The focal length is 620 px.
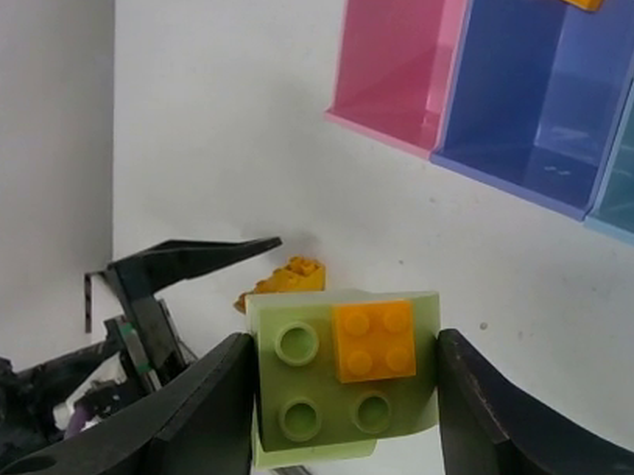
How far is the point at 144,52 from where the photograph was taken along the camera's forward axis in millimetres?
635

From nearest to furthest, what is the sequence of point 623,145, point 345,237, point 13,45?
point 623,145 → point 345,237 → point 13,45

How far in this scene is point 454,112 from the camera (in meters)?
0.255

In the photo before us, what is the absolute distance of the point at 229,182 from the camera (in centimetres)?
53.8

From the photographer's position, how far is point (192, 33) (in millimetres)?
555

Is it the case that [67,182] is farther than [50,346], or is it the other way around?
[50,346]

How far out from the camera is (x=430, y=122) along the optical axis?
0.340 m

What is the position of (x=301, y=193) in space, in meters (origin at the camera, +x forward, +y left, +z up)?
(0.461, 0.011, 0.032)

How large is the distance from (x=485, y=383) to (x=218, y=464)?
0.048 m

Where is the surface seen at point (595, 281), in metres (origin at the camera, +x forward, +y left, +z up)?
(0.284, -0.134, -0.021)

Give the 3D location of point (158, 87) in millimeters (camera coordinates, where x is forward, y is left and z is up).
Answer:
(622, 154, 146)

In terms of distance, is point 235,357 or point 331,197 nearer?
point 235,357

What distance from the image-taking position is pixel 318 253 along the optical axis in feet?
1.486

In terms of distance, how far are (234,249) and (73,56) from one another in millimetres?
489

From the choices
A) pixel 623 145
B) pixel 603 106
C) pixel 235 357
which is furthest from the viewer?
pixel 603 106

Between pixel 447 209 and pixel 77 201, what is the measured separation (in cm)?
60.5

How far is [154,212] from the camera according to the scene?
667mm

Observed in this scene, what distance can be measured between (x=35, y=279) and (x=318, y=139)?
0.544 meters

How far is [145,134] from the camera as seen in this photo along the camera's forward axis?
0.657m

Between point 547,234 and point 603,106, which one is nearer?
point 603,106

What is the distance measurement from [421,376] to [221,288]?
1.502ft

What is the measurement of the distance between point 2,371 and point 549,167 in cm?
28.8

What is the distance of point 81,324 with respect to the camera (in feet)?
2.905
